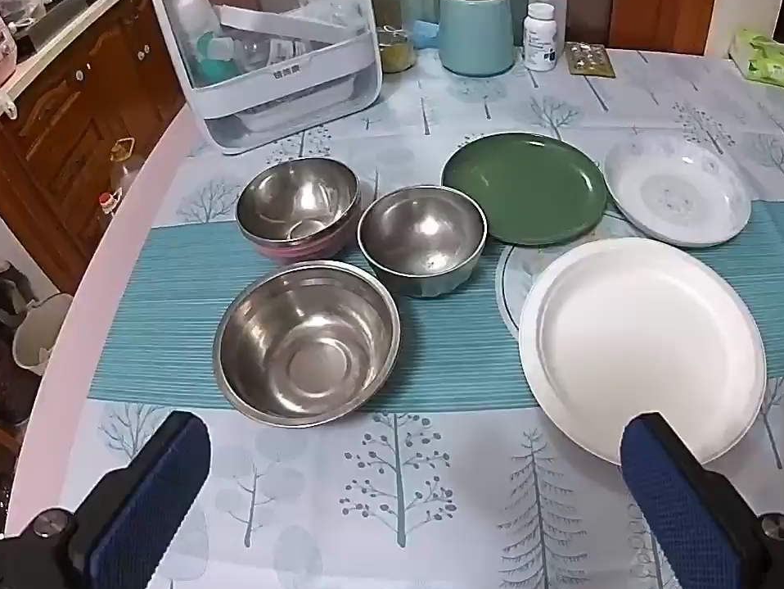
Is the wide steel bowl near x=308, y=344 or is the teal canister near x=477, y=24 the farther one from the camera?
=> teal canister
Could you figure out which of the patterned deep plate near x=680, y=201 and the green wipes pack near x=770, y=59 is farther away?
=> green wipes pack
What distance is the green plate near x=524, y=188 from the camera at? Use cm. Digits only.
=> 52.0
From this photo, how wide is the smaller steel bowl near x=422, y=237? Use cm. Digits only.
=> 11.1
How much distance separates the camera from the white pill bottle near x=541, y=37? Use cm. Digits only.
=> 65.1
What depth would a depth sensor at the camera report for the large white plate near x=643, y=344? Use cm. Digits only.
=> 39.9
